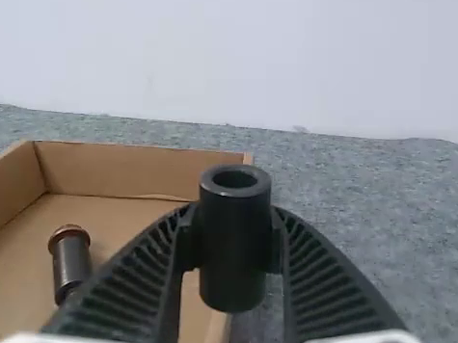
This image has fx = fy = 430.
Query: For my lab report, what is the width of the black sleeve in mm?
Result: 20 mm
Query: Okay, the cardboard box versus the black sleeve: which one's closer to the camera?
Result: The black sleeve
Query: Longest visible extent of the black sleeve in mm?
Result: 39 mm
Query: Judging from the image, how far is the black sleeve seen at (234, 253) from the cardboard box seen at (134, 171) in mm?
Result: 195 mm
